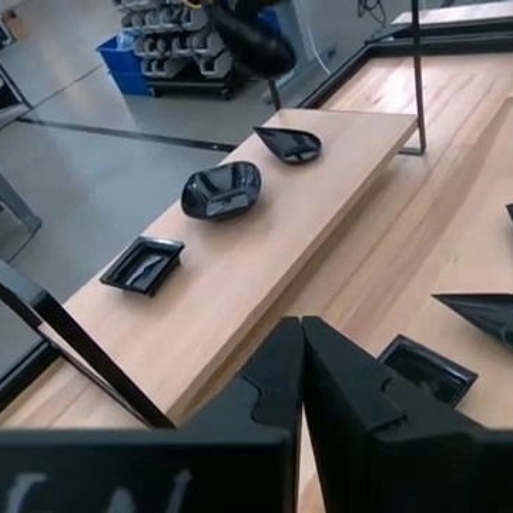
Q: How wide do my fingers need to spread to hold the glossy black rounded mini plate located at column 221, row 191? Roughly is fine. Write numbers in words.
A: Four inches.
Q: Depth estimate for the small square plate located at column 141, row 268, please. Roughly is fine. Write numbers in words.
A: Seventeen inches.
Q: If I drew a straight line from the small square plate located at column 141, row 268 to the glossy black rounded mini plate located at column 221, row 191, how long would it be? Roughly is fine. Write numbers in words.
A: Five inches.
